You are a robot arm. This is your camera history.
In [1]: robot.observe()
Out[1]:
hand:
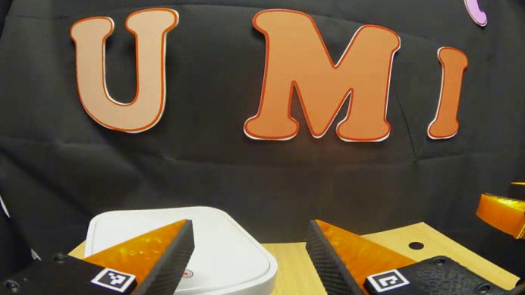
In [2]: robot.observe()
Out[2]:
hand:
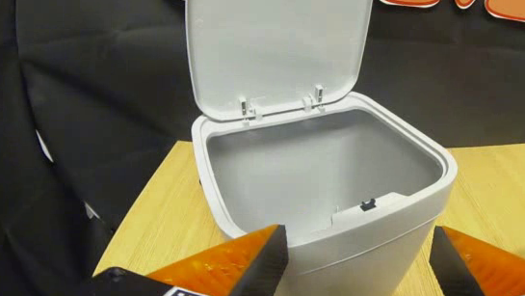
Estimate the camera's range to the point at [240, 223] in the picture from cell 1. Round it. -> Roughly 68 centimeters.
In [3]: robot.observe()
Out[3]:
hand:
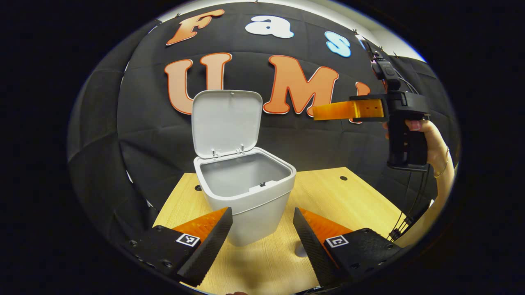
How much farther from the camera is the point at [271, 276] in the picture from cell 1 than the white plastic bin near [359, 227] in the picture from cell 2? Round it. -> 3 centimeters.
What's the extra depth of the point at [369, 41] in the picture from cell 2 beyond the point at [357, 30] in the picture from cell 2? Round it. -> Roughly 18 centimeters.
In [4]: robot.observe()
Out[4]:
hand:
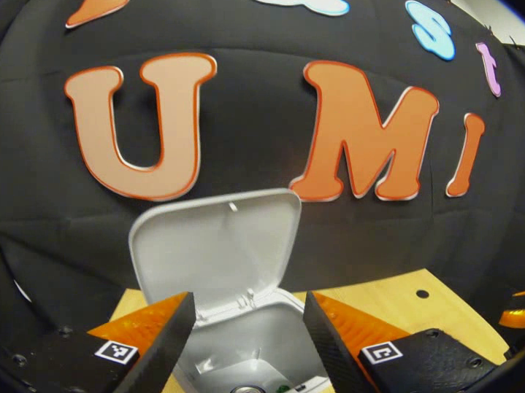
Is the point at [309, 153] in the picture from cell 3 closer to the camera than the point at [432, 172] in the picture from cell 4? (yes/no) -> No.
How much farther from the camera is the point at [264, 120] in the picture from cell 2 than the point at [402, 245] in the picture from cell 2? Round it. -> Roughly 10 centimeters.
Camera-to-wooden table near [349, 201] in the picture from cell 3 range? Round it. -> Roughly 56 centimeters.
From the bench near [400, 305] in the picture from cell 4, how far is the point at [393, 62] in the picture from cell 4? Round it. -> Roughly 84 centimeters.
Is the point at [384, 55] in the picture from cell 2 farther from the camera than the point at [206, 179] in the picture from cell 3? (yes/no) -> Yes.
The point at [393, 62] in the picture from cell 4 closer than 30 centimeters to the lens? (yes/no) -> No.
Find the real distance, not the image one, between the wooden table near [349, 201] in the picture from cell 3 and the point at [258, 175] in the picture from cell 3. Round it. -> Roughly 53 centimeters.
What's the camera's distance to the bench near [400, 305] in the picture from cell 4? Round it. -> Roughly 63 centimeters.
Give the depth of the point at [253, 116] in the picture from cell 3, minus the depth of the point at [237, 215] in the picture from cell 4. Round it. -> 15 centimeters.
